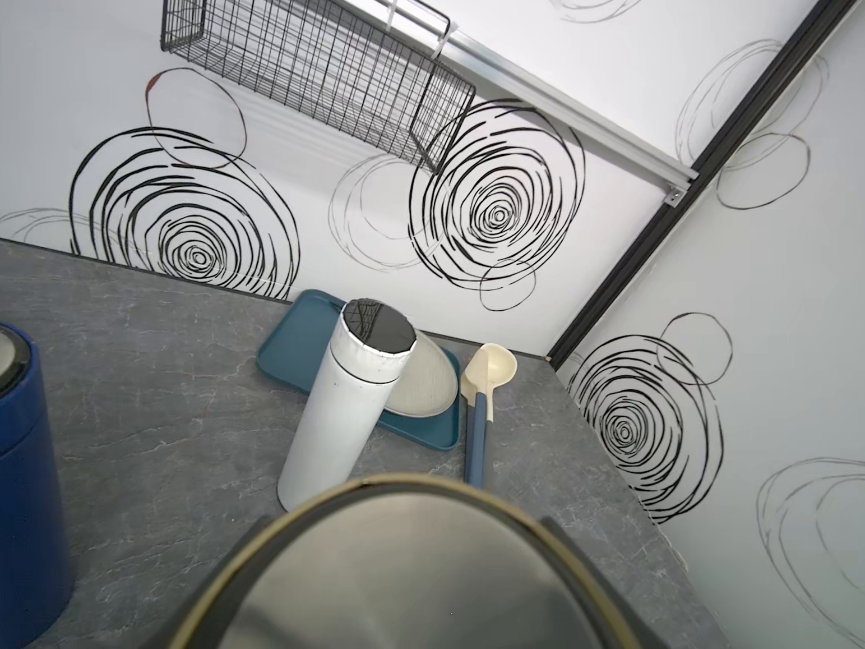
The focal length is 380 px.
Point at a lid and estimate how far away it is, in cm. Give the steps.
Location: (378, 325)
Edges: (344, 308), (413, 343)
Size in pixels = √((413 - 344)² + (343 - 308)²) = 77 px
True size ≈ 5.9 cm
Distance from the camera = focal length · true size / size in pixels = 380 · 5.9 / 77 = 29.1 cm
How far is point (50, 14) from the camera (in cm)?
42.0
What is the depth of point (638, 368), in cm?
72.5
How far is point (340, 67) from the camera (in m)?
0.487
